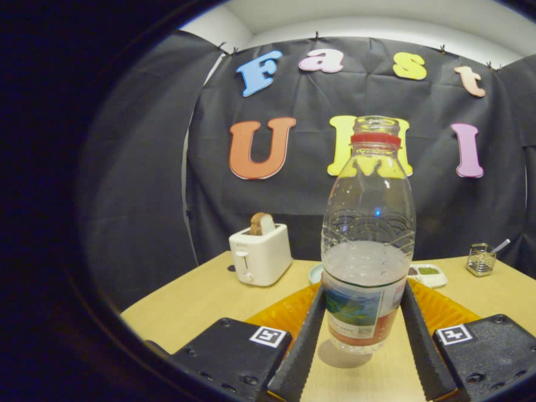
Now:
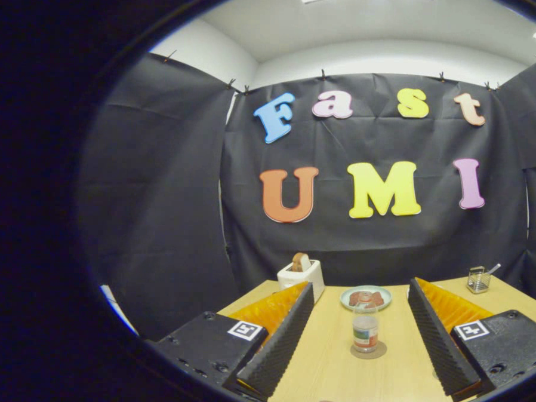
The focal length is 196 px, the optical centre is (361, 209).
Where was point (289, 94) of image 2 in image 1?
[277, 52]
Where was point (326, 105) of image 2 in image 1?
[314, 60]
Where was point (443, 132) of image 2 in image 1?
[441, 96]
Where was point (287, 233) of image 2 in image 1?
[252, 192]
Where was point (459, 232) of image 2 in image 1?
[454, 203]
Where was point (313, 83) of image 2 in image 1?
[305, 43]
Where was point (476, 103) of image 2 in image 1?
[477, 77]
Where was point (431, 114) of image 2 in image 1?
[428, 78]
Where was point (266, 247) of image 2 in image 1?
[227, 208]
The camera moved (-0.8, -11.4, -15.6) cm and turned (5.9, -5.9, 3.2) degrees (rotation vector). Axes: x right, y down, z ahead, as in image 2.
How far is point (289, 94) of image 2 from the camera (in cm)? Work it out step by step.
Same point in image 1: (277, 52)
Lens distortion: too large to triangulate
Estimated depth: about 99.9 cm
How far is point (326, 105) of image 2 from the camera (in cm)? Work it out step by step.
Same point in image 1: (314, 60)
Lens distortion: too large to triangulate
Estimated depth: about 99.5 cm
